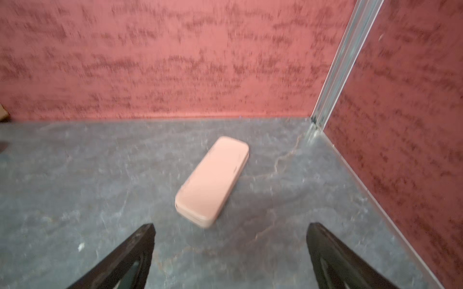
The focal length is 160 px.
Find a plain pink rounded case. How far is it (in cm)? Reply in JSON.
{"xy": [213, 180], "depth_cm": 26.6}
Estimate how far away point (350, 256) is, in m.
0.07
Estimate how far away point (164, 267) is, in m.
0.20
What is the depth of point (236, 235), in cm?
23.5
